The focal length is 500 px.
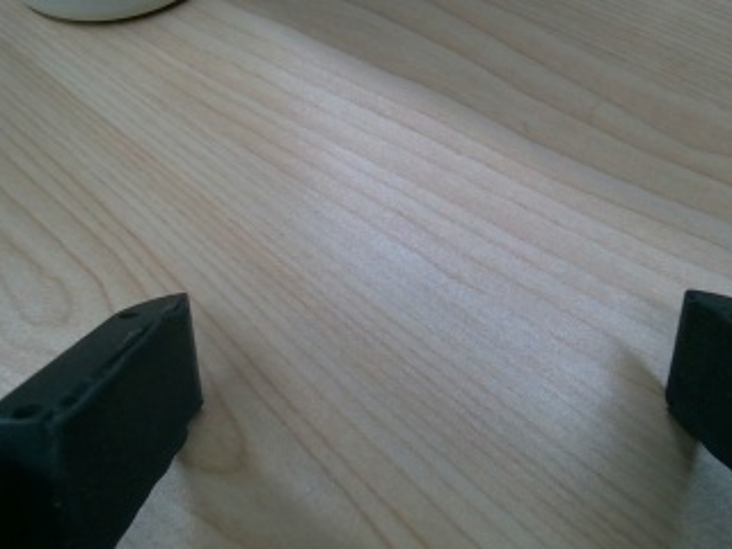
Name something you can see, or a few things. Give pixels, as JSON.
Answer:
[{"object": "tub", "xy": [101, 8]}]

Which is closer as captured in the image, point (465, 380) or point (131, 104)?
point (465, 380)

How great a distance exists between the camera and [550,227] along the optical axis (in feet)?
0.371

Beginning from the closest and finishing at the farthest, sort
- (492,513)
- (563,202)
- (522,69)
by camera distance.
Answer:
(492,513)
(563,202)
(522,69)

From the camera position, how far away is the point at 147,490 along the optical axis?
2.73 inches

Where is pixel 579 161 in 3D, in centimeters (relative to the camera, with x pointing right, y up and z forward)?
(5.3, 2.8, 12.1)

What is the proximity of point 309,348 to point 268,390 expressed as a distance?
0.011 meters

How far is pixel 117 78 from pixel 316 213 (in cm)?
7.3

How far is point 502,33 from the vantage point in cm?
14.4

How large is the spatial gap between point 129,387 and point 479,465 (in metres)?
0.061

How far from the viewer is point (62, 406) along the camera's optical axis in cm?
5.5

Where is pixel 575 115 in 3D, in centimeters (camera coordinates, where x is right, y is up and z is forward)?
(5.5, 4.2, 12.8)

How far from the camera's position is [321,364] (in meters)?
0.101

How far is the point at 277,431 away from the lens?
0.095 metres

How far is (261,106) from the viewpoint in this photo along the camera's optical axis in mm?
133

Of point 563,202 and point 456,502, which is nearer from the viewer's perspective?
point 456,502

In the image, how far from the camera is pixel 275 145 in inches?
5.01

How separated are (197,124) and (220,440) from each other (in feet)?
0.265
